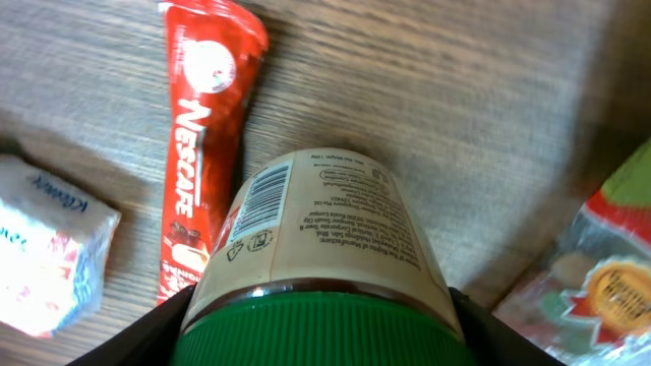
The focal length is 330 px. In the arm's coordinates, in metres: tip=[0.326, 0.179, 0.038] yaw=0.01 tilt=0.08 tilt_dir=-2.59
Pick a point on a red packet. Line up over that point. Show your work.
Red packet: pixel (218, 42)
Going straight down, the gripper lands at: (330, 212)
Gap right in the picture ≈ -0.032 m
Gap up in the picture ≈ 0.066 m
Picture right, in the arm's axes = (cos(yaw), sin(yaw)) = (cos(0.01), sin(0.01)) = (1.000, 0.010)
Picture up, in the arm's axes = (-sin(yaw), cos(yaw)) = (-0.010, 1.000)
Move = gap right × picture right + gap up × picture up = -0.032 × (1.000, 0.010) + 0.066 × (-0.010, 1.000) = (-0.033, 0.066) m
New position = tip + move = (0.326, 0.179) + (-0.033, 0.066) = (0.293, 0.245) m
Distance to move = √((-0.033)² + 0.066²) = 0.074 m
Lined up before moving (within 0.02 m)? 0.074 ≥ 0.02, so no
